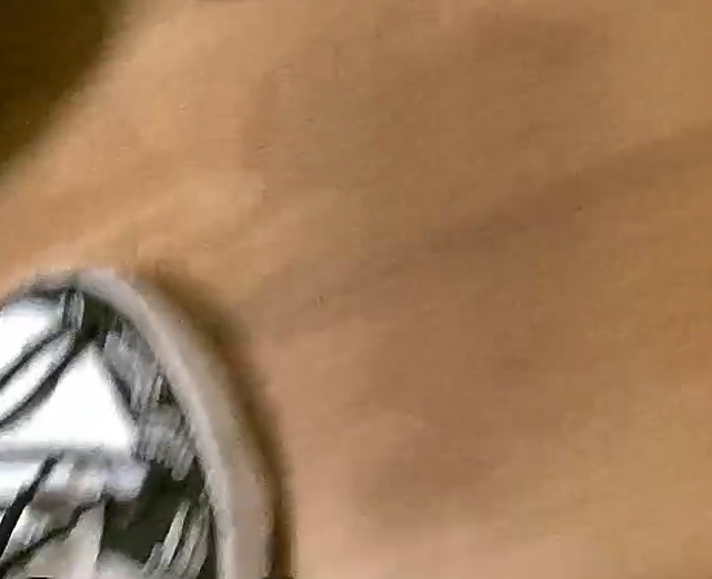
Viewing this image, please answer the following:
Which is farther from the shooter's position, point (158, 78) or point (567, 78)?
point (158, 78)

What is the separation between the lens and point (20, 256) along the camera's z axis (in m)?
0.35

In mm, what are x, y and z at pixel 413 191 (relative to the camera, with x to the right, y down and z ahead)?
(23, -37, 311)

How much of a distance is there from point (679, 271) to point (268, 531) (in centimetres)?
16.7

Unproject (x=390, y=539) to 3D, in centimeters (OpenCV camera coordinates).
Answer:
(1.3, 7.9, 25.6)

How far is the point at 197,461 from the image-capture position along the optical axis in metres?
0.24

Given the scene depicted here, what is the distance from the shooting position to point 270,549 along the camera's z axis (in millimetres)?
264

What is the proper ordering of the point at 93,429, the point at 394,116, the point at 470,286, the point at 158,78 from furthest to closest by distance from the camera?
1. the point at 158,78
2. the point at 394,116
3. the point at 470,286
4. the point at 93,429

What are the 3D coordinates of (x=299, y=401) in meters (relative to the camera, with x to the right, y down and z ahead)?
(-0.020, 0.039, 0.285)

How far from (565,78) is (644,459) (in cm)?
15.1

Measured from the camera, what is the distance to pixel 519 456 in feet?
0.85

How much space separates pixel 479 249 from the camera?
0.964ft

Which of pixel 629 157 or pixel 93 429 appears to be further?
pixel 629 157

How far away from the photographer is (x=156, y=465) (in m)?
0.24

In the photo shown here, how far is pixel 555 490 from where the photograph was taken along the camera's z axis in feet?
0.82

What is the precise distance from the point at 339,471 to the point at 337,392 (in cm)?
2.8

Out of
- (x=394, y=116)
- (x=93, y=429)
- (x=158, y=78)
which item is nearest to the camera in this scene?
(x=93, y=429)

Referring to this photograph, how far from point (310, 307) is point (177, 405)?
69 millimetres

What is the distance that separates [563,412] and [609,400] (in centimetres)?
1.6

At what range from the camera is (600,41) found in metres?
0.32

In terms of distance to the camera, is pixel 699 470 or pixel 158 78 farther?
pixel 158 78

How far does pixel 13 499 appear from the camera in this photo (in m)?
0.22

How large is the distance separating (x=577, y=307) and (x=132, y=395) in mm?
150
